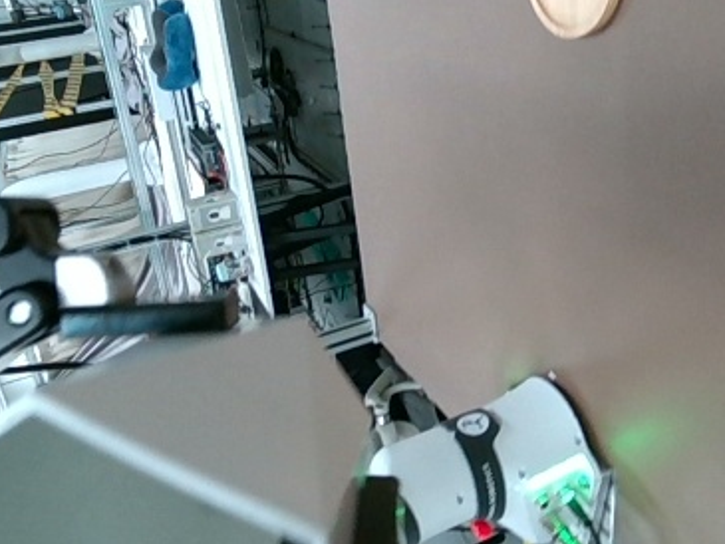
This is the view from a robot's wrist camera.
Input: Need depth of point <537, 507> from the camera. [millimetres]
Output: 905
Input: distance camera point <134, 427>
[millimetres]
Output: 134
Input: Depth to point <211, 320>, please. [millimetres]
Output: 201
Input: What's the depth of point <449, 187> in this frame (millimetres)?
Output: 1106
